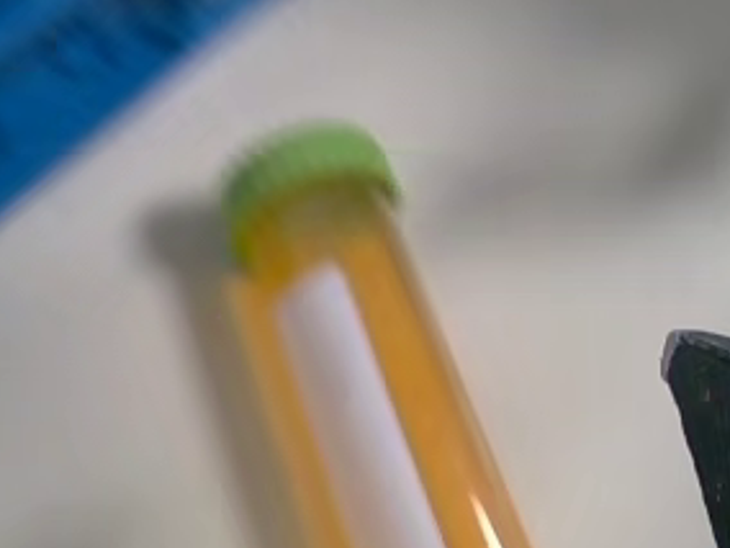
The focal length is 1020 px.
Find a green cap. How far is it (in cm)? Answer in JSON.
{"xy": [314, 155], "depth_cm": 19.3}
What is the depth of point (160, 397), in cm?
19.8
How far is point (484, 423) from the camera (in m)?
0.197
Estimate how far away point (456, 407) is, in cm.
17.8
